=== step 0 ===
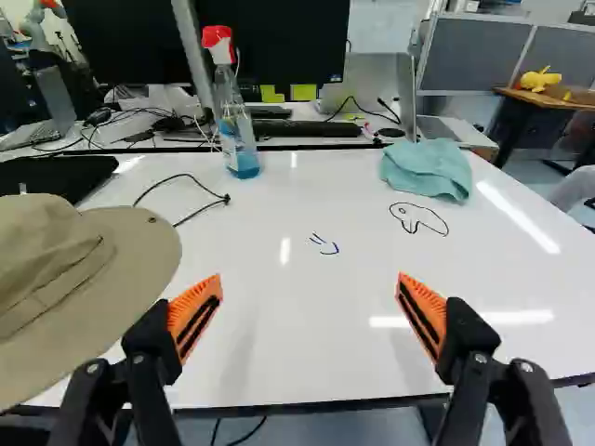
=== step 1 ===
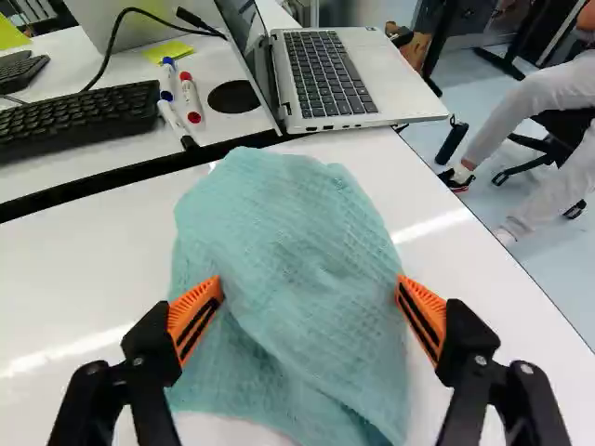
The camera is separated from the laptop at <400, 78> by 34.2 cm.
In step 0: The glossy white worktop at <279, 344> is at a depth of 22.8 cm.
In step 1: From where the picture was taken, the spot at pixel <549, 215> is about 85.9 cm away.
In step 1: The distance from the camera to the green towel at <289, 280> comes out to 16.4 cm.
